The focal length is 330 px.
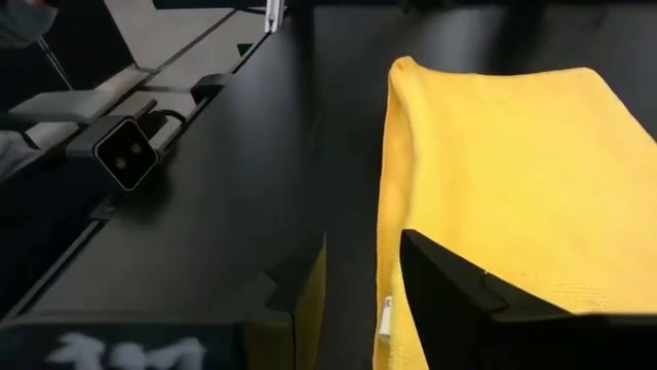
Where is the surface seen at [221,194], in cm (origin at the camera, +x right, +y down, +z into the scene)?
(-8.1, 0.6, 24.7)

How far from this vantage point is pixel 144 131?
0.892 feet

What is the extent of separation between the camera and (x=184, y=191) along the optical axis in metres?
0.252

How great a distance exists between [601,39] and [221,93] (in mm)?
422

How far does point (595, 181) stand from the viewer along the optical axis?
222 mm

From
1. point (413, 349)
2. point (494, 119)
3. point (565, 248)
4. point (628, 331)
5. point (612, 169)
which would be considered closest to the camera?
point (628, 331)

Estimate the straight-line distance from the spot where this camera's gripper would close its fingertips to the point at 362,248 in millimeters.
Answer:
97

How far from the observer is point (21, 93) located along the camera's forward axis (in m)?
1.748

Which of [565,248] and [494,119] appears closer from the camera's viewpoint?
[565,248]

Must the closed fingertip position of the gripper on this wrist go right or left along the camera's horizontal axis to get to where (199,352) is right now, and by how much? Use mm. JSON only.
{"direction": "left", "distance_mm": 25}

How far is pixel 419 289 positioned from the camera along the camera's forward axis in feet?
0.287

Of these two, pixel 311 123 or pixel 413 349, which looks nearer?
pixel 413 349

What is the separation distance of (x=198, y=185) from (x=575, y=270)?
9.87 inches

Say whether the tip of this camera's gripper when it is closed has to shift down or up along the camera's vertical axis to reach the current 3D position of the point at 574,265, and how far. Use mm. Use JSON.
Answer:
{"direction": "down", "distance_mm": 25}

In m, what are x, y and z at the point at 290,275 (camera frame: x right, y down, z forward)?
(-0.009, 0.019, 0.072)

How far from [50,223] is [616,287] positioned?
0.562 meters

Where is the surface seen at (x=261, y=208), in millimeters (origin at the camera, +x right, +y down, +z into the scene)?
(-49, 15, 234)

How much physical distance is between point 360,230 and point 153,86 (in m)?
2.328

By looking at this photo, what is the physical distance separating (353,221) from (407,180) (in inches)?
1.92

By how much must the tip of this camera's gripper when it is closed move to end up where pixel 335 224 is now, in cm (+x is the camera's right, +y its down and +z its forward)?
(-0.8, 0.6, 10.9)

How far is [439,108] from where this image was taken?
0.284 meters

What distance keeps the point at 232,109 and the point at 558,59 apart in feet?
1.120

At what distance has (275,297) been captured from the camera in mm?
63

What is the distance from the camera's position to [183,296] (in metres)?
0.191

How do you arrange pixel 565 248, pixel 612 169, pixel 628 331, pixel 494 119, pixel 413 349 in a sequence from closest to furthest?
pixel 628 331, pixel 413 349, pixel 565 248, pixel 612 169, pixel 494 119

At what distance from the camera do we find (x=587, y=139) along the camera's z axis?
25.2 centimetres

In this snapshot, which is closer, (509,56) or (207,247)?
(207,247)
